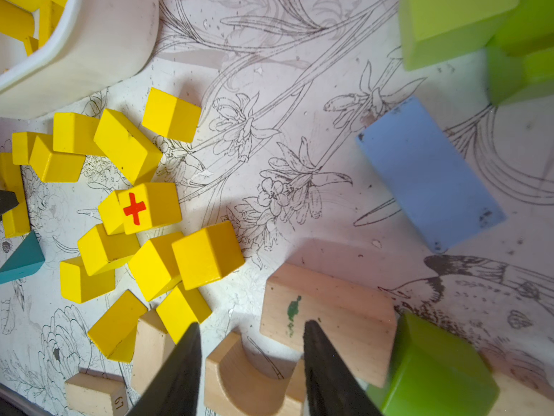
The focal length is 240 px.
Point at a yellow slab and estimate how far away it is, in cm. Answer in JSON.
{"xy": [8, 174], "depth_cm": 27.8}
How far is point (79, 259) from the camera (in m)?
0.208
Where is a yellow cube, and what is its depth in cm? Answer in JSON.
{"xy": [209, 254], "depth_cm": 14.0}
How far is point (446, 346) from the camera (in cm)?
10.4
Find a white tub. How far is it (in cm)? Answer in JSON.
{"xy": [99, 47], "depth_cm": 15.5}
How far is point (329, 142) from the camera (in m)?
0.137
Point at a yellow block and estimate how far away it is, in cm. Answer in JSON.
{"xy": [120, 139], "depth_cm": 19.0}
